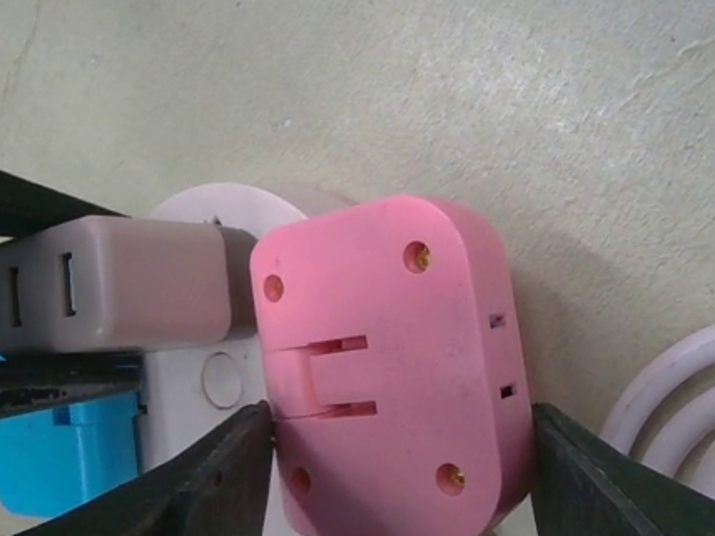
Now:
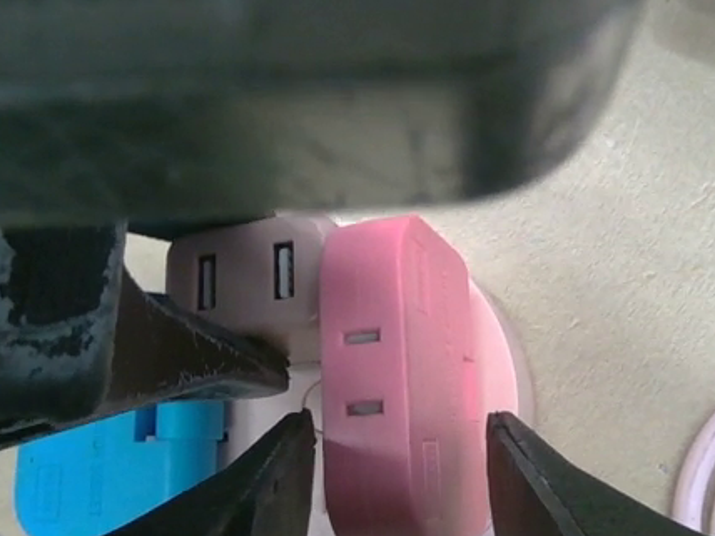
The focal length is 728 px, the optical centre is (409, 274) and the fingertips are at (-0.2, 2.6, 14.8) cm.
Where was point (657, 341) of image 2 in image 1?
[576, 283]
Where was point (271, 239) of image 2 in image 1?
[59, 250]
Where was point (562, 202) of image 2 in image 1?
[471, 114]
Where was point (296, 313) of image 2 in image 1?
[85, 329]
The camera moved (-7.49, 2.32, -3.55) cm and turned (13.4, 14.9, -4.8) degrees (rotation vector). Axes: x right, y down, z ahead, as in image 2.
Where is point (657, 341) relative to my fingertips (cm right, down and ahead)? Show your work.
Match in image 1: (576, 283)
Lens distortion: small
Without the rotation = (576, 283) rotated by (-13.4, -14.9, 4.8) degrees = (377, 462)
Shift in x = 377 - 657 = -280 px
Pixels from centre = 377 - 409 = -32 px
Depth = (focal length · move right - pixels from centre · move ahead) / shift = (728 · (-7.49) - (-32) · (-3.55)) / (-280) = (-5452.72 - 113.6) / (-280) = -5566.32 / (-280) = 19.9 cm
Right of the camera = (x - centre x) · depth / focal length = (657 - 409) · 19.9 / 728 = 6.8 cm
Down from the camera = (y - centre y) · depth / focal length = (341 - 274) · 19.9 / 728 = 1.8 cm
Offset = (right, down, depth) - fingertips = (6.8, 1.8, 19.9) - (-0.2, 2.6, 14.8) = (7.0, -0.8, 5.1) cm
Would closing now pinch that exact spot? no
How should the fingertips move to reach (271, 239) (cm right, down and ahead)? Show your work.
Match in image 1: (59, 250)
Lens distortion: small
Without the rotation = (59, 250) rotated by (-13.4, -14.9, 4.8) degrees = (-228, 390)
Shift in x = -228 - 271 = -499 px
Pixels from centre = -228 - 409 = -637 px
Depth = (focal length · move right - pixels from centre · move ahead) / shift = (728 · (-7.49) - (-637) · (-3.55)) / (-499) = (-5452.72 - 2261.35) / (-499) = -7714.07 / (-499) = 15.5 cm
Right of the camera = (x - centre x) · depth / focal length = (271 - 409) · 15.5 / 728 = -2.9 cm
Down from the camera = (y - centre y) · depth / focal length = (239 - 274) · 15.5 / 728 = -0.7 cm
Offset = (right, down, depth) - fingertips = (-2.9, -0.7, 15.5) - (-0.2, 2.6, 14.8) = (-2.7, -3.3, 0.7) cm
Would closing now pinch that exact spot? no
